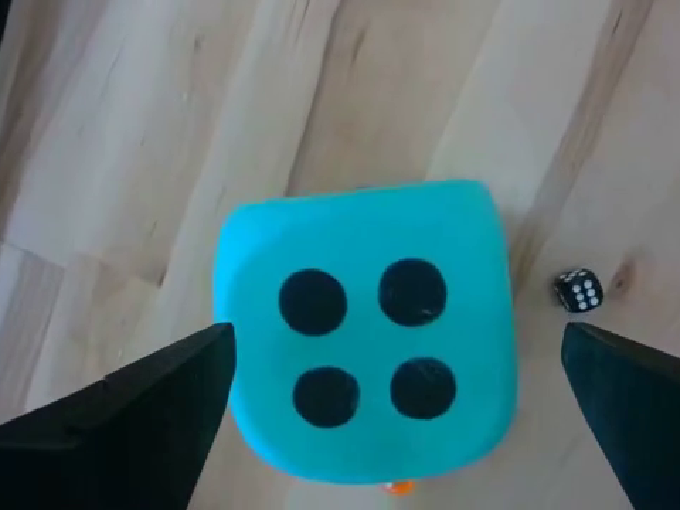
Does pushing the gripper 10 centimetres ahead make its fingertips undershoot the tiny black die located at 578,292? no
I need the teal die located at 370,340 at the tiny black die located at 578,292. Do I move it left or right in the picture? right
is the teal die located at 370,340 closer to the camera than the tiny black die located at 578,292 or farther? one word please closer
